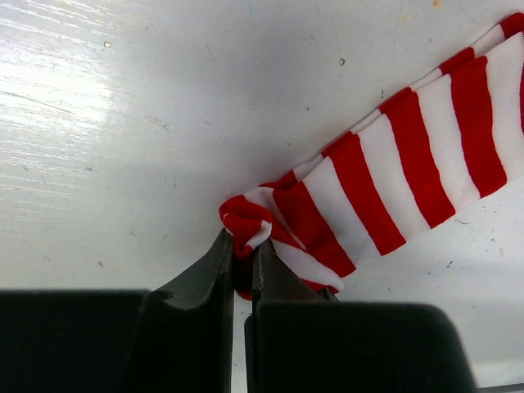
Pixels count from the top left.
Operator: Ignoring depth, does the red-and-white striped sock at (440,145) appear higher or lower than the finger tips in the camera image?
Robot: higher
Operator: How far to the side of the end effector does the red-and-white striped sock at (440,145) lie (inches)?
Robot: 4 to the right
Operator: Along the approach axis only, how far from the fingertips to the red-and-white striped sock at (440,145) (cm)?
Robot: 4
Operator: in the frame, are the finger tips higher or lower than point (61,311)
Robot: higher
